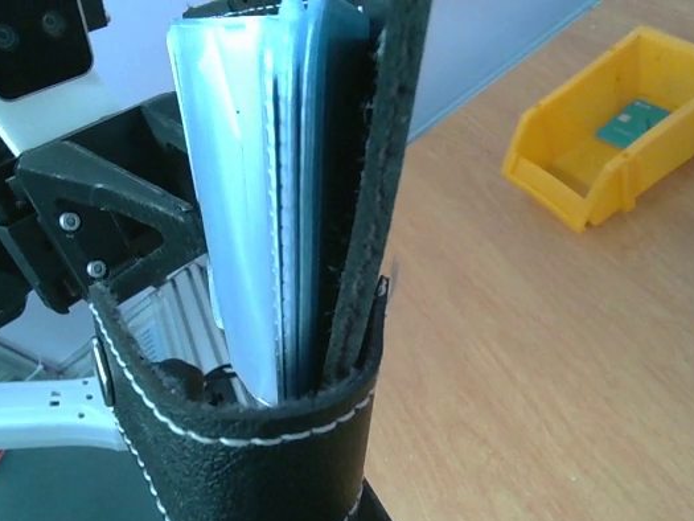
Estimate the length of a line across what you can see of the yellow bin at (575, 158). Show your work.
Actual span ≈ 13.1 cm
Opposite edges: (584, 70), (664, 176)
Span in pixels = sqrt((664 - 584)^2 + (176 - 70)^2) = 133 px
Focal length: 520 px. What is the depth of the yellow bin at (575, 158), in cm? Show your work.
Distance = focal length * actual span / span in pixels = 520 * 13.1 / 133 = 51.2 cm
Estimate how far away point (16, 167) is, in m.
0.183
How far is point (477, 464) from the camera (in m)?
0.454
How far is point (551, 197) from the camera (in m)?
0.512
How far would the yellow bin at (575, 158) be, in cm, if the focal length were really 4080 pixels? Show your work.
Distance = focal length * actual span / span in pixels = 4080 * 13.1 / 133 = 401.9 cm
